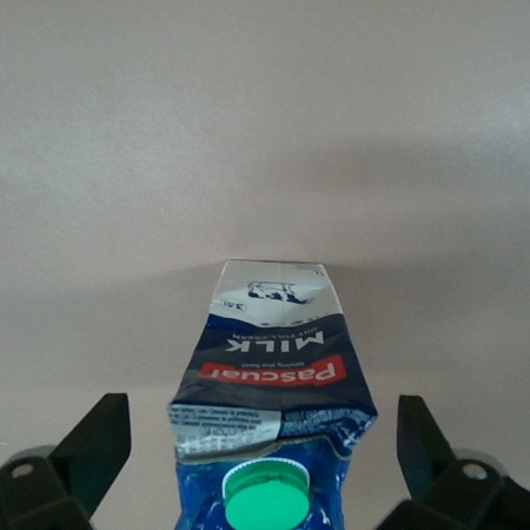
Relative to the gripper, how far over to the left or right is the green cap (centimeters)? Just the number. Positive means left. -0.3
Give the vertical distance between the gripper's pointing direction and the green cap in the hand-mounted camera view. (in centimeters) Just the number. Positive means up. -2.2
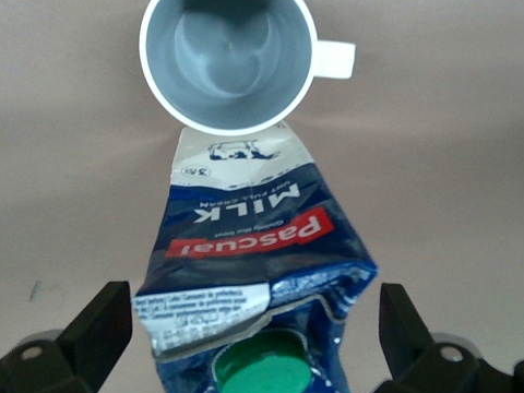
Relative to the gripper, how far over to the left or right is the milk seen at 258,257 (centimeters)? Just the number. Positive means left. -0.3
Give the vertical distance between the gripper's pointing direction and the milk seen at 258,257 in the hand-mounted camera view. (in centimeters) Just the number. Use signs: + is up. +3.0
